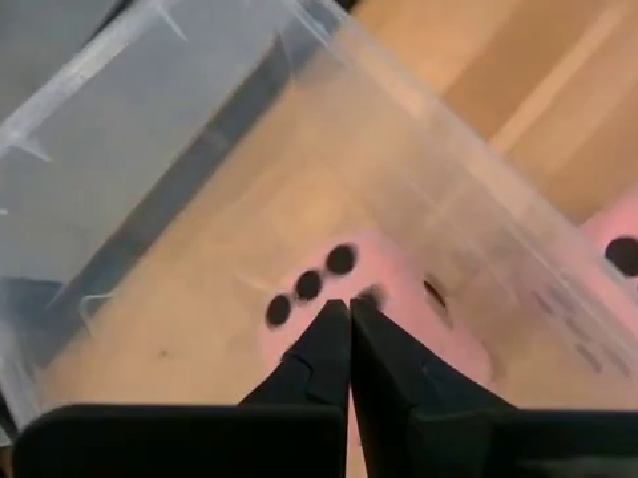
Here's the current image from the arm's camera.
Q: Quick one: pixel (x=425, y=413) nearer the lens than pixel (x=85, y=359)?
A: Yes
Q: checking depth order, pixel (x=108, y=262) or pixel (x=608, y=114) nearer the camera?
A: Should be pixel (x=608, y=114).
Q: Along the viewing direction, how far away is pixel (x=634, y=306) (centimeters)?
A: Its depth is about 18 cm.
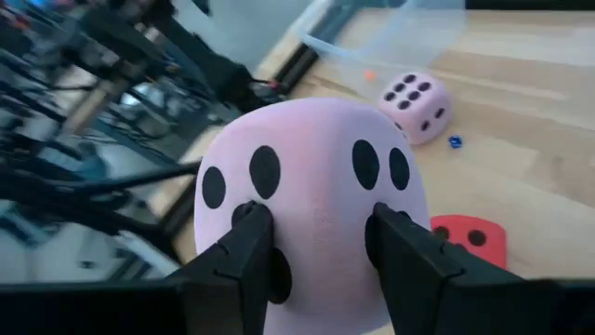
Q: Quick one: pixel (x=442, y=113) nearer the lens than pixel (x=264, y=268)?
A: No
Q: checking depth order, pixel (x=363, y=202) or pixel (x=245, y=298) nearer the camera?
A: Should be pixel (x=245, y=298).
Q: Along the viewing direction, how far away is pixel (x=231, y=188) (centimeters)?
A: Its depth is about 11 cm.
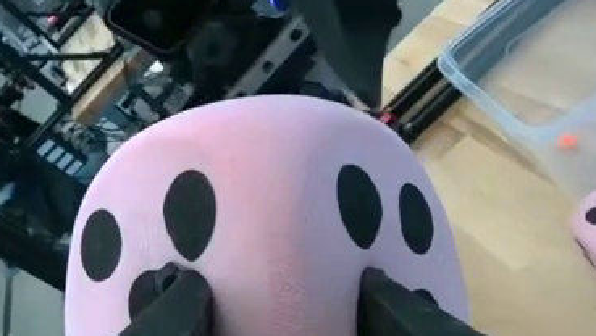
Q: Quick one: pixel (x=12, y=239) nearer the lens than pixel (x=493, y=123)?
A: Yes
Q: checking depth order, pixel (x=585, y=235) or pixel (x=436, y=117) nearer the camera?
A: Should be pixel (x=585, y=235).
Q: Along the viewing direction, how far away is pixel (x=33, y=285) (centimeters)?
A: Its depth is about 303 cm.
